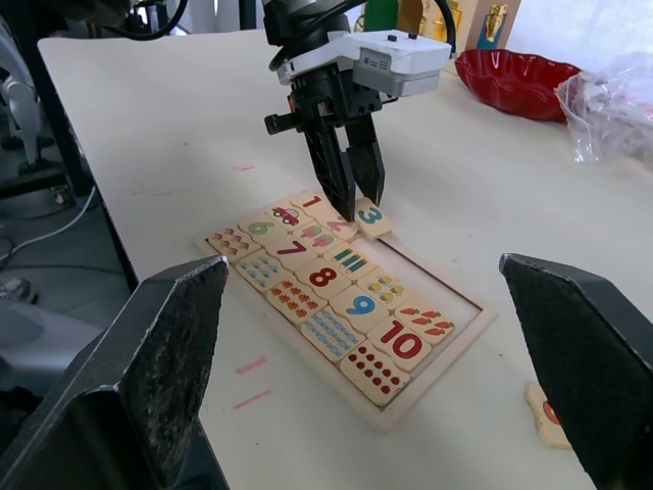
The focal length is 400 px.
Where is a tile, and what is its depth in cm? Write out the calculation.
Pixel: (368, 368)
Opposite edges: (351, 352), (395, 393)
Apparent size = sqrt((395 - 351)**2 + (393 - 352)**2) = 60 px
Real size ~ 3.6 cm
Distance from the camera = focal length * real size / apparent size = 400 * 3.6 / 60 = 24.0 cm
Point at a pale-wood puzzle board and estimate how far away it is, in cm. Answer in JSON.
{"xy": [380, 326], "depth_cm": 27.0}
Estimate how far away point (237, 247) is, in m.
0.320
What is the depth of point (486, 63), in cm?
67.1
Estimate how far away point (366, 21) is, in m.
0.761
